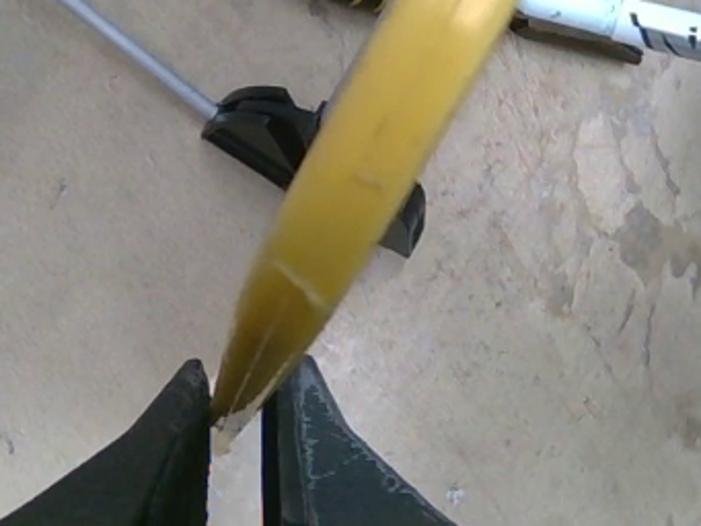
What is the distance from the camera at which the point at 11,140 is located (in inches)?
9.38

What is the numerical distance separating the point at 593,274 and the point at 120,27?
0.187 metres

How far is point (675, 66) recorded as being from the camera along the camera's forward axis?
35.5 cm

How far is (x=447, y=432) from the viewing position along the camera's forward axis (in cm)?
29.5

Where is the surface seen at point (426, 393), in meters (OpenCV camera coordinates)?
(0.024, 0.042, 0.292)

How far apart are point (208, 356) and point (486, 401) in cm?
9.9

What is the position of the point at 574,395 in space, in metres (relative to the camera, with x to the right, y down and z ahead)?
(0.079, 0.046, 0.320)

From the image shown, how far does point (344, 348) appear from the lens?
280mm

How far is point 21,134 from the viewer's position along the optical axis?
0.240m

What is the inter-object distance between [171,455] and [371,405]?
18.8 cm

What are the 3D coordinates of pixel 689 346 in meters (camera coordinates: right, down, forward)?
(0.129, 0.031, 0.346)

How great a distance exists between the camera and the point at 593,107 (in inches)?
13.15

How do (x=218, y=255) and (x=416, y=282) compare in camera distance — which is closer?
(x=218, y=255)

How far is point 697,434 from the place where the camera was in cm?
34.5

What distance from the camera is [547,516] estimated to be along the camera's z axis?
310mm

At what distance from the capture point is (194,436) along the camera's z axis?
0.106 meters

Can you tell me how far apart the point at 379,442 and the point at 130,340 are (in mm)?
86

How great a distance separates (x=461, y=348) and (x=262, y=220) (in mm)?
82
